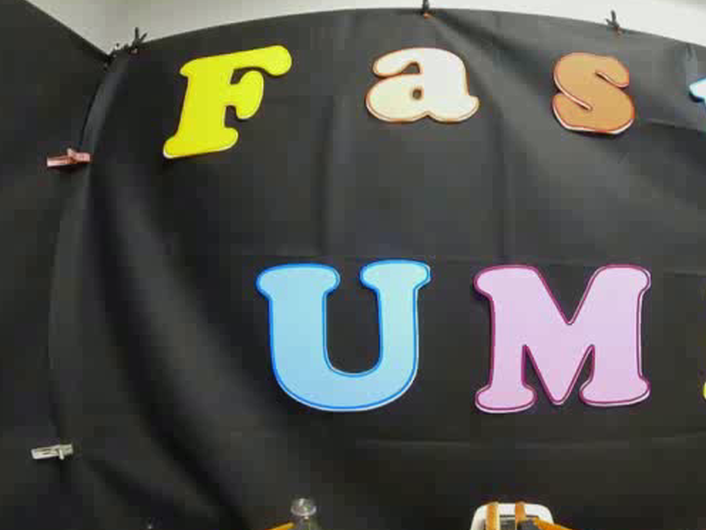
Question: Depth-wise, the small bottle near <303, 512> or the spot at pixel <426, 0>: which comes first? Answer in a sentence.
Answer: The small bottle near <303, 512> is closer.

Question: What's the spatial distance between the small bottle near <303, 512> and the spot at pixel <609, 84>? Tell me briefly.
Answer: Estimated: 43.8 inches.

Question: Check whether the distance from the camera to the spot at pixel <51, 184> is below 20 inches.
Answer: no

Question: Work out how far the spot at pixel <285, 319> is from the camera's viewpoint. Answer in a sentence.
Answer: I'd estimate 33.4 inches.

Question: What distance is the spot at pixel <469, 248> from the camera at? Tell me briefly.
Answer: About 32.9 inches from the camera.

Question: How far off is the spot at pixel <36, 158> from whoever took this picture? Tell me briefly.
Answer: About 34.2 inches from the camera.

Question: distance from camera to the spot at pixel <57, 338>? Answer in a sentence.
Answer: That's 34.2 inches.

